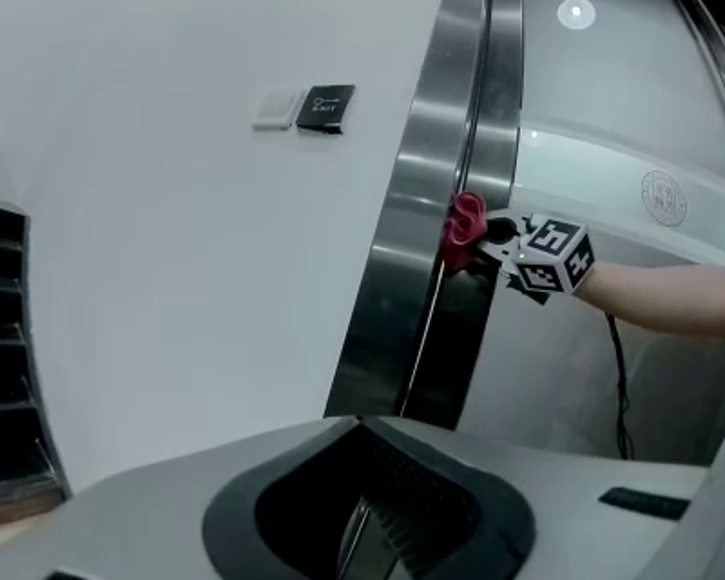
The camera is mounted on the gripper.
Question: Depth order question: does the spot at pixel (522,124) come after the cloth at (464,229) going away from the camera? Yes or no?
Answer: Yes

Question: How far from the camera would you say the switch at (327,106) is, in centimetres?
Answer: 38 centimetres

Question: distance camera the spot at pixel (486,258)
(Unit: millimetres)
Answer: 396 millimetres

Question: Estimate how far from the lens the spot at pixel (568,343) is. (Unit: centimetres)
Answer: 42 centimetres

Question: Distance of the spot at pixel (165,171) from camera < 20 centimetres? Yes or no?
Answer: No

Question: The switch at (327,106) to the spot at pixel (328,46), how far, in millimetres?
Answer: 173 millimetres

